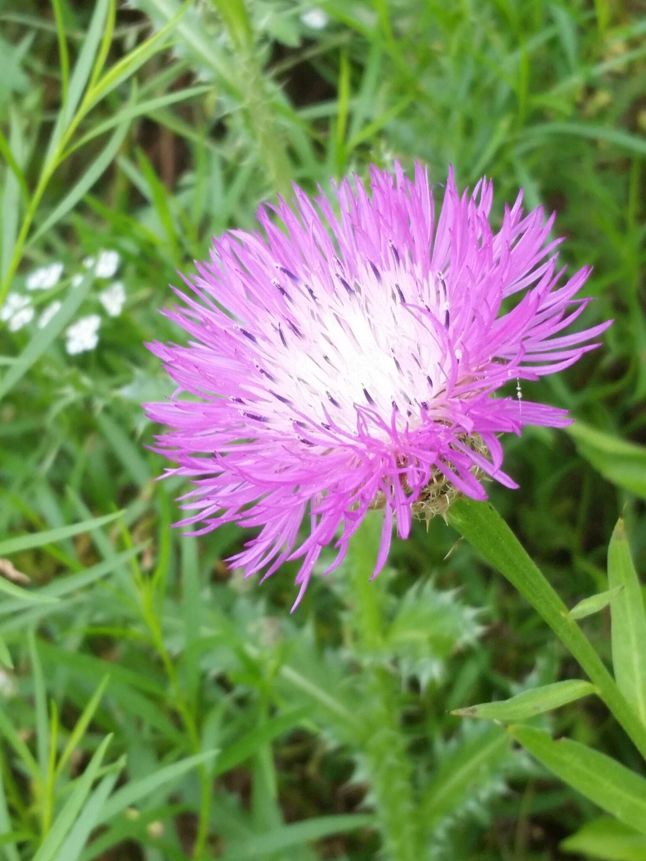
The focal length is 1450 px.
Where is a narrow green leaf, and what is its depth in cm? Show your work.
Location: (40, 707)
Edge pixels: (31, 628), (45, 779)
Size in the image = sqrt((45 - 31)^2 + (779 - 628)^2) = 152 px
Physical size: about 4.5 cm
Depth = focal length * physical size / size in the image = 1450 * 4.5 / 152 = 42.9 cm
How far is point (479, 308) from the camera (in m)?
0.38
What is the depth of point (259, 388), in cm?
42.5
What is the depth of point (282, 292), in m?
0.45
